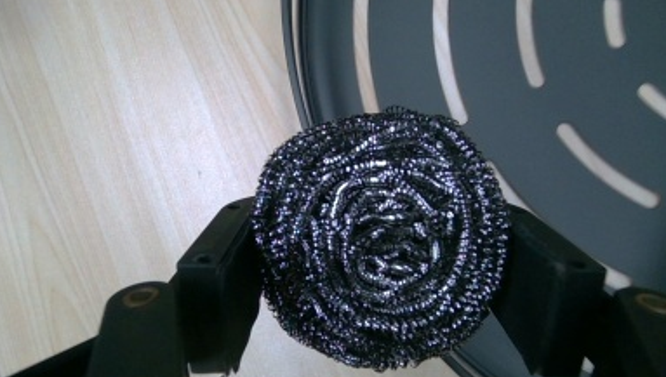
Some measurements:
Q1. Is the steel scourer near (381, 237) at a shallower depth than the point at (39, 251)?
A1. yes

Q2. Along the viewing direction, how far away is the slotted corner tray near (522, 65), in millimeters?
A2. 184 millimeters

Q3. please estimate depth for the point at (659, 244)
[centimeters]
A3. 17.1 centimeters

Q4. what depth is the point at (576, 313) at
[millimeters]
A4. 63 millimeters

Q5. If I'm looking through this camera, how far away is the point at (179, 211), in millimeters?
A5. 203 millimeters

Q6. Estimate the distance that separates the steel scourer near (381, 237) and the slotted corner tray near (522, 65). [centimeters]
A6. 16.1 centimeters

